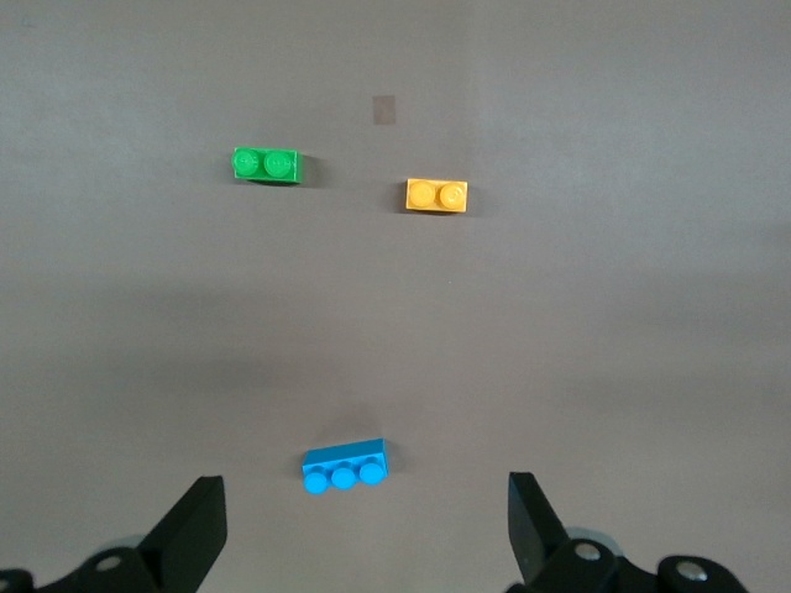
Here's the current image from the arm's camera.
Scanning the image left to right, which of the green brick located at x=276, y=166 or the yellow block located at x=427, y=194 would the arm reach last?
the yellow block
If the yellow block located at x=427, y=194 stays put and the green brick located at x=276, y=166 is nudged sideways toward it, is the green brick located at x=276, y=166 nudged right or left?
right
